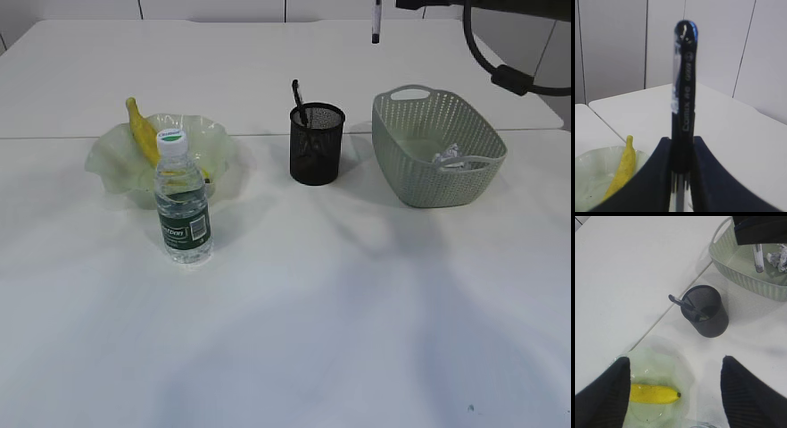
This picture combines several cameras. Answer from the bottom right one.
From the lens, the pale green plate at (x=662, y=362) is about 19.1in away.
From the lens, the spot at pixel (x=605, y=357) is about 23.1in away.
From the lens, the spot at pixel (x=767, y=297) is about 19.6in away.
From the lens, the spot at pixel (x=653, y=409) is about 19.2in away.
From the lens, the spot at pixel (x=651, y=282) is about 24.8in away.
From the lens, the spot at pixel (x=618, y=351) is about 22.8in away.
